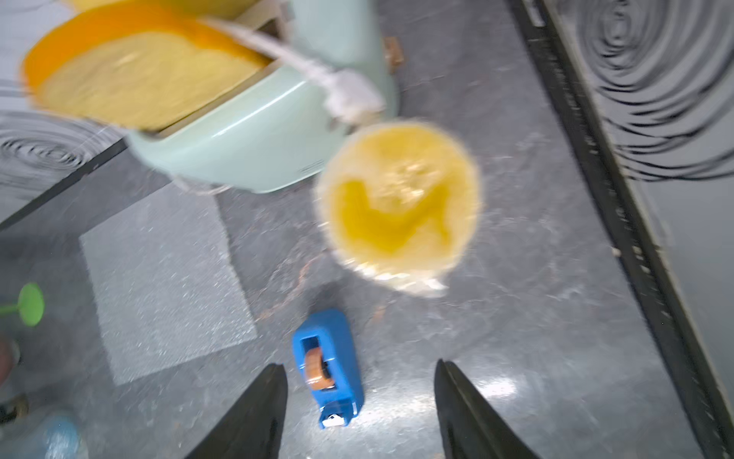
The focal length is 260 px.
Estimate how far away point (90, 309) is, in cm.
46.3
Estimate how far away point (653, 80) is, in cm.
22.4
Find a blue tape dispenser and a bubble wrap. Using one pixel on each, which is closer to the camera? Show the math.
Blue tape dispenser: at (325, 352), depth ≈ 29.2 cm
Bubble wrap: at (169, 295), depth ≈ 41.4 cm
Depths: 29.2 < 41.4
Closer to the camera: blue tape dispenser
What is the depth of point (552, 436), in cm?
27.5
